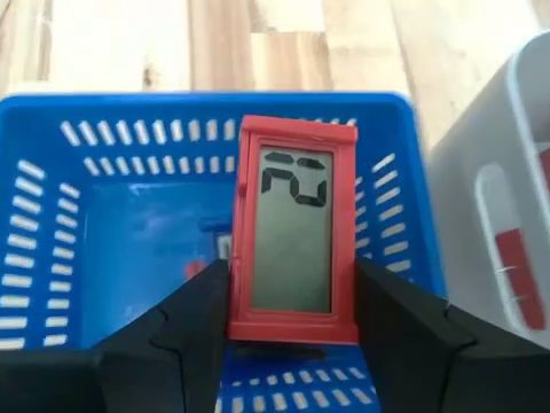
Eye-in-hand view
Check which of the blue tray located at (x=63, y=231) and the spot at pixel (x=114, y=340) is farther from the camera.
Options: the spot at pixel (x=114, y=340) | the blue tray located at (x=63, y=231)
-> the blue tray located at (x=63, y=231)
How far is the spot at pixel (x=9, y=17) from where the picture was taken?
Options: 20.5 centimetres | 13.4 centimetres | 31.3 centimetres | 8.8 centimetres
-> 20.5 centimetres
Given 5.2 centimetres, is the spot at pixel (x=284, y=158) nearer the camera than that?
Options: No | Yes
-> No
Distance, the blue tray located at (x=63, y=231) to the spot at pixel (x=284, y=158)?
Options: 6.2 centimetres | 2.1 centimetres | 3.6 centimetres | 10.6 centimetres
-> 10.6 centimetres
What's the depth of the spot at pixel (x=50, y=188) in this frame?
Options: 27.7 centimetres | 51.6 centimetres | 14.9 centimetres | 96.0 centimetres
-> 14.9 centimetres
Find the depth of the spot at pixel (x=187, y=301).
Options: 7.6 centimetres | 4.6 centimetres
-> 7.6 centimetres
